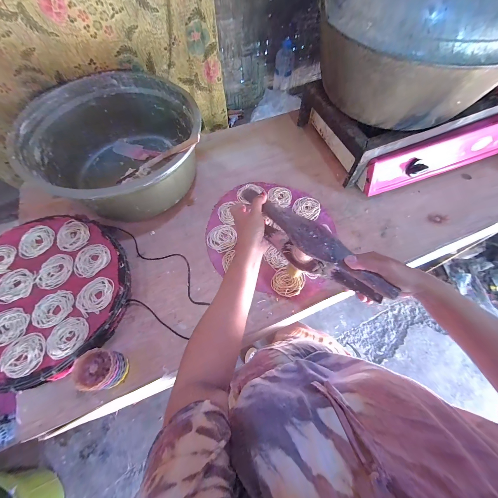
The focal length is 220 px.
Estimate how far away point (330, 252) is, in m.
0.386
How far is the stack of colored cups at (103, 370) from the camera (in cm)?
41.3
